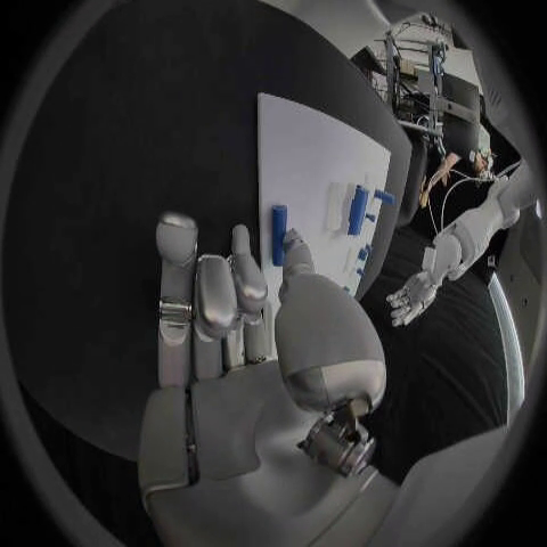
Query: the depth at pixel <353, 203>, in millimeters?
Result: From where the picture was taken, pixel <353, 203> is about 200 mm away.
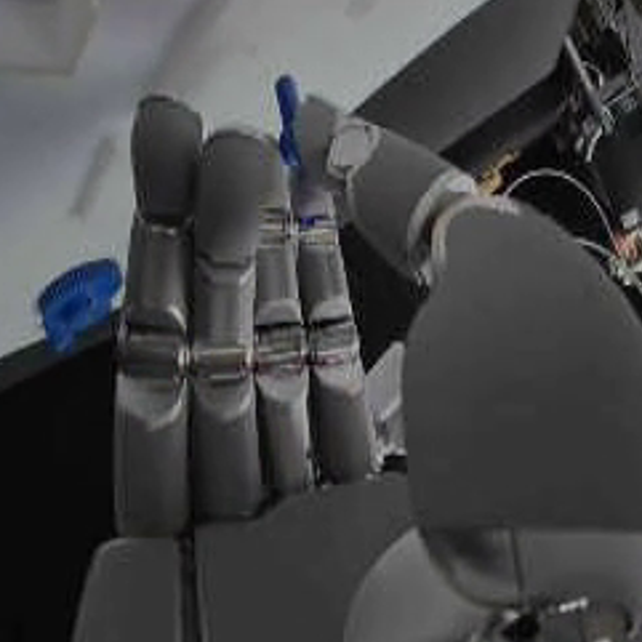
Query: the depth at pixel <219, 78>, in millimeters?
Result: From where the picture was taken, pixel <219, 78> is about 138 mm away.
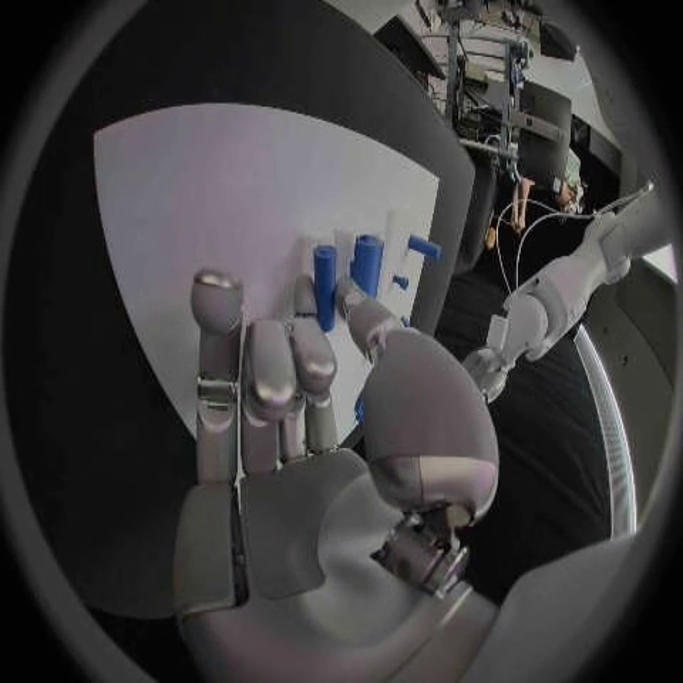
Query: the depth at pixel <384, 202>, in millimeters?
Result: From where the picture was taken, pixel <384, 202> is about 178 mm away.
